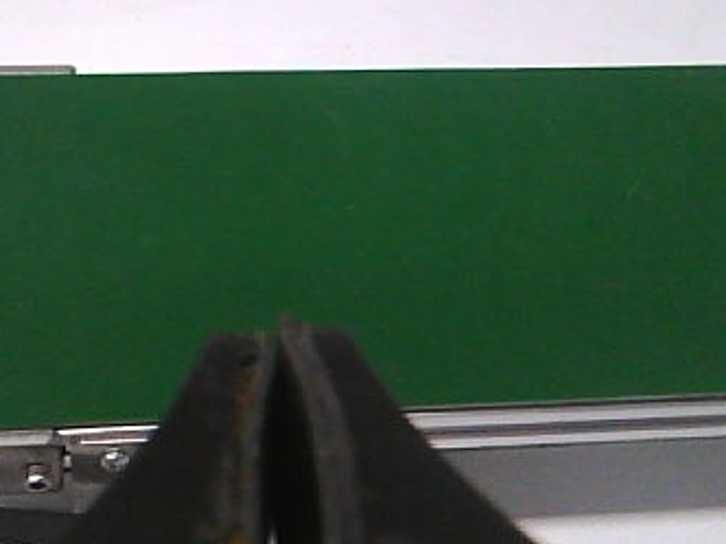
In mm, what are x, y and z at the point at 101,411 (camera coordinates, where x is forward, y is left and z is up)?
(306, 74, -40)

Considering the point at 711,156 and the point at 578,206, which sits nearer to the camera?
the point at 578,206

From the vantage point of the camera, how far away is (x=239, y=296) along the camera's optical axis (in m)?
0.338

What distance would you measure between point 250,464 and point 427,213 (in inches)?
11.24

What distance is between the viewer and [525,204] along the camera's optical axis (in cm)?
38.0

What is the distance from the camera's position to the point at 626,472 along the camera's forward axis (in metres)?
0.399

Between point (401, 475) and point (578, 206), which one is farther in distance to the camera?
point (578, 206)

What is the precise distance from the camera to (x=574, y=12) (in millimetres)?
568

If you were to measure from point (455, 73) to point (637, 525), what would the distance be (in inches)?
6.84

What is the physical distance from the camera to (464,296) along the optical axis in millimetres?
351

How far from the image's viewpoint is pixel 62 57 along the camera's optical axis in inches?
19.49

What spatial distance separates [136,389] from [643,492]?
0.186 m

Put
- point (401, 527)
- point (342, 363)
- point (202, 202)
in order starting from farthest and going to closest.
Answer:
point (202, 202), point (342, 363), point (401, 527)

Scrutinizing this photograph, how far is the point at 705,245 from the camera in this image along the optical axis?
0.378 metres

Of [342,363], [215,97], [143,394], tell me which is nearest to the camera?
[342,363]

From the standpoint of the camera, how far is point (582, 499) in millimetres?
390

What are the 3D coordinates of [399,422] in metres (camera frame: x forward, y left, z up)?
(0.097, -0.003, -0.013)

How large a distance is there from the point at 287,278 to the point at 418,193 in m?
0.061

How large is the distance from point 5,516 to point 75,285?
73mm

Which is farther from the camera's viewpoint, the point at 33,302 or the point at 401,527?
the point at 33,302

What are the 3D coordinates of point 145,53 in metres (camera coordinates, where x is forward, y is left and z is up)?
(0.504, 0.105, 0.105)

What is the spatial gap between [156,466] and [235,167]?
0.291 m

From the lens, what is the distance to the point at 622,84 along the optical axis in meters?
0.426
